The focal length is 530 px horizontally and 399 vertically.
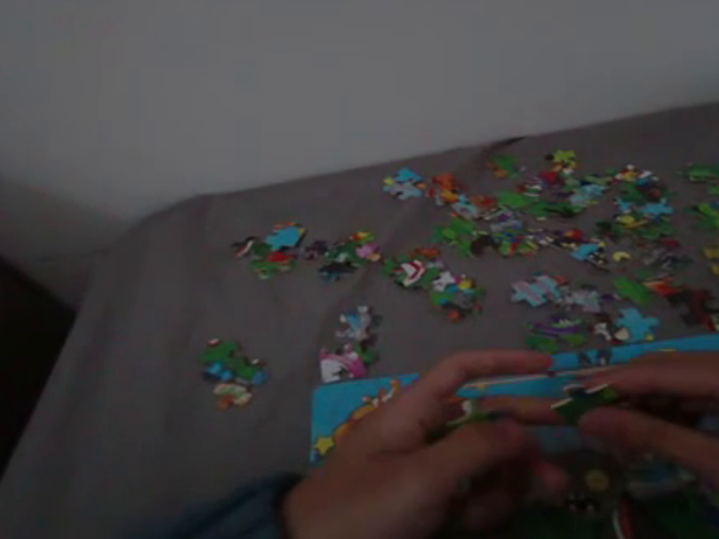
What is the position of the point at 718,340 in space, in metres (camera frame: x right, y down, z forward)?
(0.206, 0.052, 0.311)

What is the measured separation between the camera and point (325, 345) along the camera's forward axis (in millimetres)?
374

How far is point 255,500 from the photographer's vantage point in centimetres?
22.9

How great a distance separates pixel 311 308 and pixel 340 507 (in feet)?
0.668

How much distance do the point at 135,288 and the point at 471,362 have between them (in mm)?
312

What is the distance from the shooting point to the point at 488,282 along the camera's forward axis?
379 mm

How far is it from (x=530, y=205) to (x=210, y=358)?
0.284 m

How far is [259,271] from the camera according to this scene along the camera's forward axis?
1.430ft

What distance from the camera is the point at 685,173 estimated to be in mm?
400

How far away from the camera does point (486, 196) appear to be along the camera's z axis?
43.7cm

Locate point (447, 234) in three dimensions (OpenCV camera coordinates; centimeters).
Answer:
(7.0, -3.8, 41.6)

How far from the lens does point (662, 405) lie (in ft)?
0.832

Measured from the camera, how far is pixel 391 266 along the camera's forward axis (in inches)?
15.87

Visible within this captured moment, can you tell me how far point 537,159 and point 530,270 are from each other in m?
0.158

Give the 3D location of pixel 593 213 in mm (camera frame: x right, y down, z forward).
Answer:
(181, -58, 398)

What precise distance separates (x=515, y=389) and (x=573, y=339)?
56mm

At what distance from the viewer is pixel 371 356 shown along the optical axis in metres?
0.365
